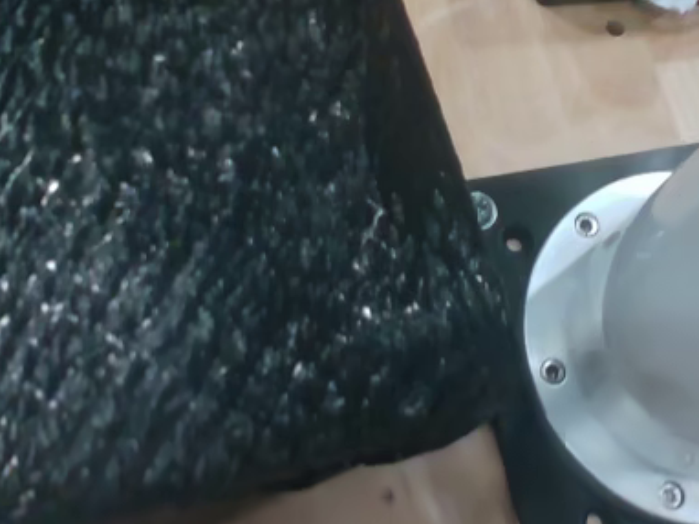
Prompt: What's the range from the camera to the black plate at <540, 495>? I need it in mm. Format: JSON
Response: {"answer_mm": 355}

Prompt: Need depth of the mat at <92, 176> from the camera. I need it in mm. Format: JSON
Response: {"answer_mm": 271}

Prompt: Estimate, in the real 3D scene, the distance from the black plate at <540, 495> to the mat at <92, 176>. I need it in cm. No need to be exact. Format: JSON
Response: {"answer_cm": 18}

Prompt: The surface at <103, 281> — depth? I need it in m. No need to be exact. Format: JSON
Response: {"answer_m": 0.26}

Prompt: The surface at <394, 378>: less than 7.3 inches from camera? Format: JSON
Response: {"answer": false}

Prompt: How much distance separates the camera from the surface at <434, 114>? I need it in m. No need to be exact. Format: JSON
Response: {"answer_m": 0.30}

